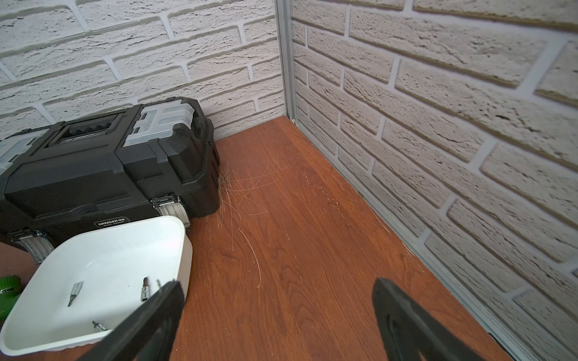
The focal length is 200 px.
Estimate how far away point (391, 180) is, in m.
0.389
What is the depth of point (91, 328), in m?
0.316
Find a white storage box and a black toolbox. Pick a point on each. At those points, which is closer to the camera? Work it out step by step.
White storage box: pixel (109, 257), depth ≈ 38.8 cm
Black toolbox: pixel (101, 171), depth ≈ 31.5 cm
Comparison: 31.5 < 38.8
Closer to the camera: black toolbox
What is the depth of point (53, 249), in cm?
38.3
